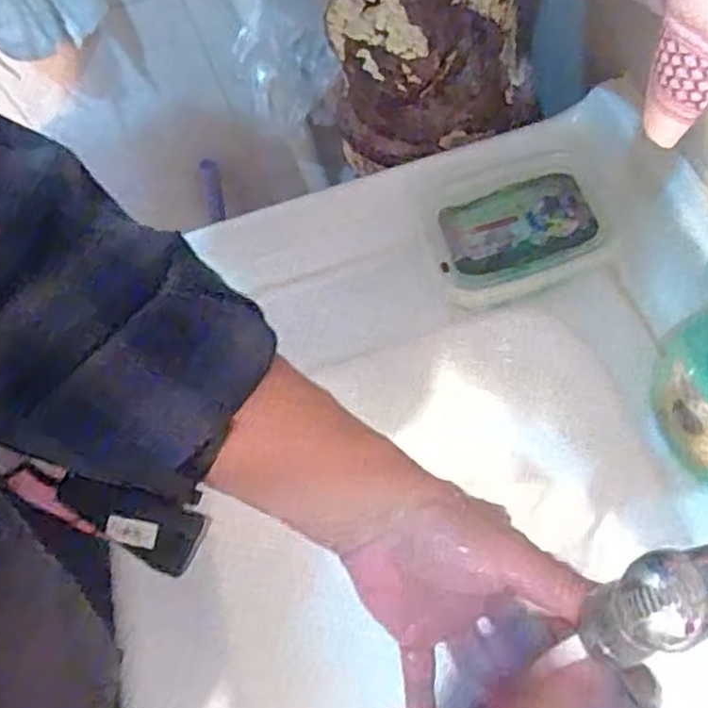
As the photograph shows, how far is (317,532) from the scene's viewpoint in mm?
397

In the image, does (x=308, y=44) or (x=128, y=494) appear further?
(x=308, y=44)

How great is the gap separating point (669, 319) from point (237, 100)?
49.4cm

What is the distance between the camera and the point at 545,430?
0.580 meters

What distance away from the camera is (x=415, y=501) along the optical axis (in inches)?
15.04

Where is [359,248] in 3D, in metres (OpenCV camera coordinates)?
(0.006, -0.088, 0.588)

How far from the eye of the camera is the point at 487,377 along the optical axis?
1.930 feet

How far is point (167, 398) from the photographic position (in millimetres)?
349

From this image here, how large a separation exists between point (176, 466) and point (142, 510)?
34 mm

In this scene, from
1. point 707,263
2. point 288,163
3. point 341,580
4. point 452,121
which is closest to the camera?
point 707,263

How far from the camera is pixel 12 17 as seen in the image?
1.969 ft

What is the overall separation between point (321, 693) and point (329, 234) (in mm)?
322

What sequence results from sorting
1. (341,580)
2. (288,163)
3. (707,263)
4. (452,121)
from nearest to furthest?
(707,263) → (341,580) → (452,121) → (288,163)

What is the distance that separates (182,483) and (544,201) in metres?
0.335

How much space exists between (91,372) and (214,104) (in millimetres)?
521

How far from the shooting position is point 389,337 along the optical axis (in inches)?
23.78

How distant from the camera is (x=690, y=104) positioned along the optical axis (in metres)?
0.271

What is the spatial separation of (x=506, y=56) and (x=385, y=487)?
0.384m

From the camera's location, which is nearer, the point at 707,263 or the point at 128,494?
the point at 128,494

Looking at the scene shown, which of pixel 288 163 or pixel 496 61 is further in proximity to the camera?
pixel 288 163

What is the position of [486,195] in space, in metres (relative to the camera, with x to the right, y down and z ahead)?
(0.105, -0.126, 0.554)

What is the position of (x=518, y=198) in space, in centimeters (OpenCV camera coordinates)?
(12.9, -12.2, 54.7)

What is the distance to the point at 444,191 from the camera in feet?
1.858
